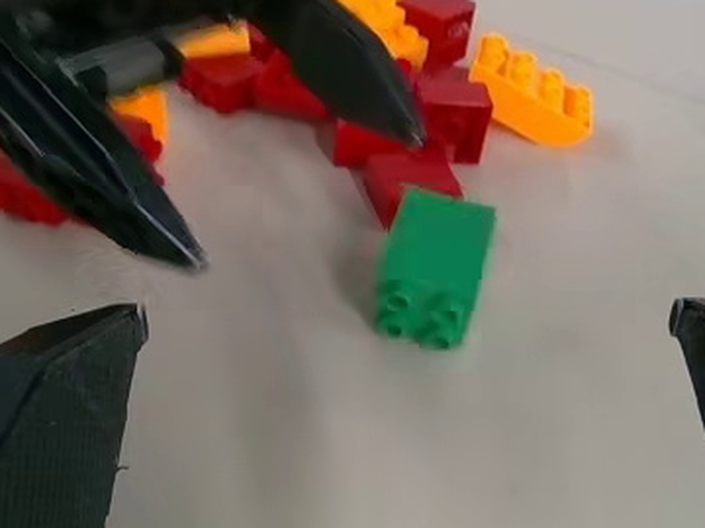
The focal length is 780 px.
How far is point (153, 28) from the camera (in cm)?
22.7
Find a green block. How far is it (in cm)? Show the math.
Position in the image: (437, 249)
Endpoints: (414, 338), (448, 197)
Size in pixels = √((448 - 414)² + (338 - 197)²) = 145 px
True size ≈ 5.1 cm
Depth = focal length × true size / size in pixels = 780 × 5.1 / 145 = 27.4 cm
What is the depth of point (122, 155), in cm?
16.9
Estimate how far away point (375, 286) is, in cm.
27.2
